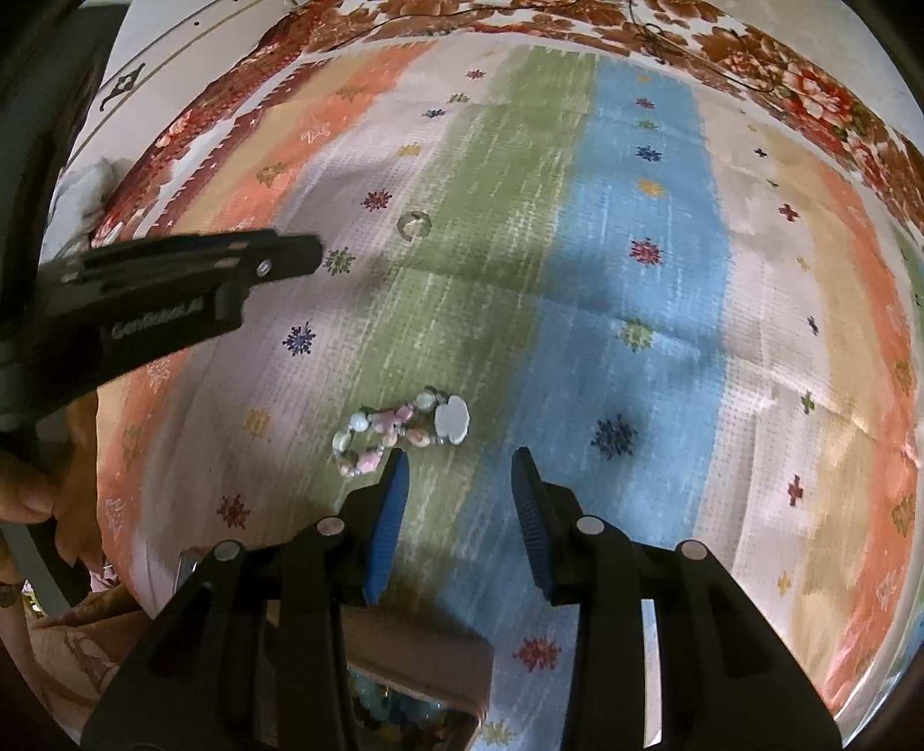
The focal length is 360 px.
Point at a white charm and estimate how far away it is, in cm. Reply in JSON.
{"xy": [450, 420], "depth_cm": 17.7}
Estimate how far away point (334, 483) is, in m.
0.18
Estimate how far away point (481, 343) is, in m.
0.19
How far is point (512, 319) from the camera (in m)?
0.19
